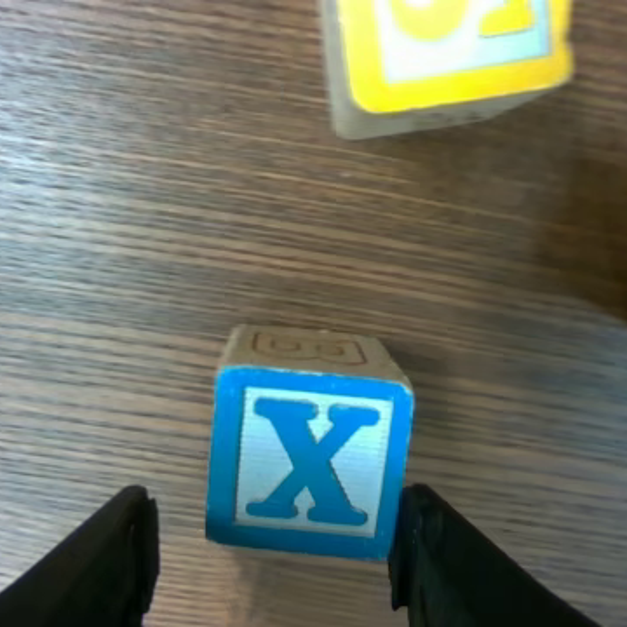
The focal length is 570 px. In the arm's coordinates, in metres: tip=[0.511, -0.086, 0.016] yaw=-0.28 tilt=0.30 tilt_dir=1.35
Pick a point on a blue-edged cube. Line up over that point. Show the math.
Blue-edged cube: pixel (312, 391)
Spot straight below the gripper: (274, 515)
Gap right in the picture ≈ 0.005 m
Gap up in the picture ≈ 0.025 m
Picture right, in the arm's axes = (cos(yaw), sin(yaw)) = (cos(-0.28), sin(-0.28)) = (0.961, -0.276)
Picture up, in the arm's axes = (-sin(yaw), cos(yaw)) = (0.276, 0.961)
Move = gap right × picture right + gap up × picture up = 0.005 × (0.961, -0.276) + 0.025 × (0.276, 0.961) = (0.012, 0.023) m
New position = tip + move = (0.511, -0.086) + (0.012, 0.023) = (0.523, -0.063) m
Length of the move = √(0.012² + 0.023²) = 0.026 m
Lined up before moving (within 0.02 m)? 0.026 ≥ 0.02, so no
